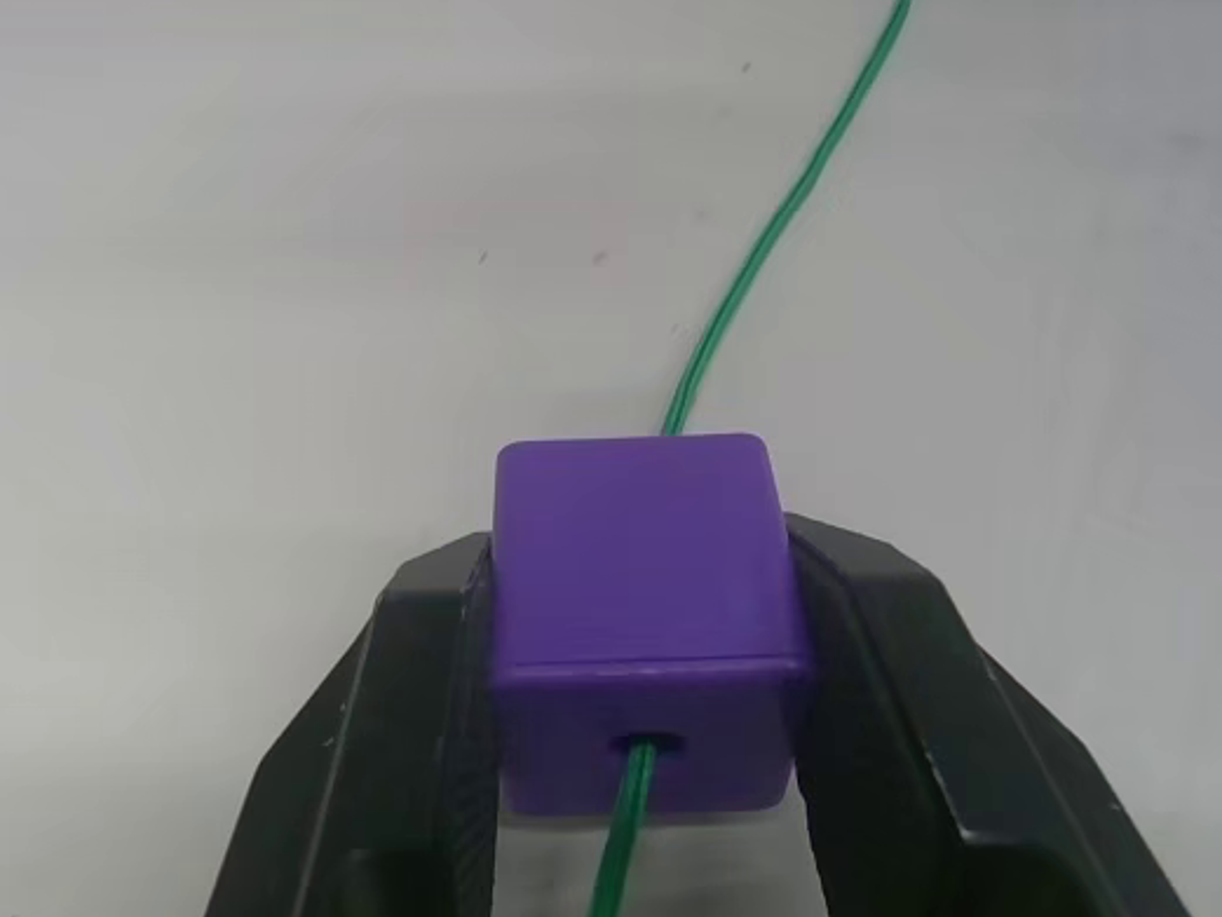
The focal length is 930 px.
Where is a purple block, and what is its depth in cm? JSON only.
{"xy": [646, 615], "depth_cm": 8.2}
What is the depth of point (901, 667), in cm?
6.6
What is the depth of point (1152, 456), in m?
0.12
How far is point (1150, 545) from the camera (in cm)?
11.4
